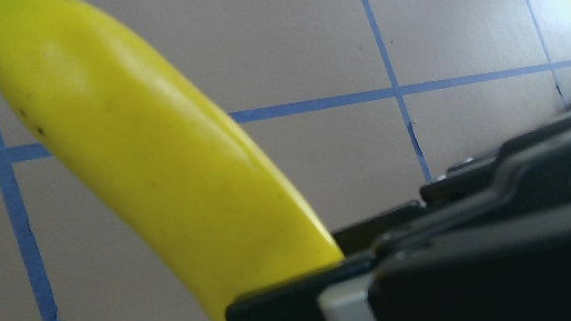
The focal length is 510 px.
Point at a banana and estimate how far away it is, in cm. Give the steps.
Location: (162, 156)
Edge pixels: (157, 253), (275, 168)
Apparent size = √((275 - 157)² + (253 - 168)²) = 145 px
Real size ≈ 3.5 cm
Depth = focal length × real size / apparent size = 510 × 3.5 / 145 = 12.3 cm
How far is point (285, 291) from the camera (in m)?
0.090
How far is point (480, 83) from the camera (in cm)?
67.1
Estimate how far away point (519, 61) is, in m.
0.750
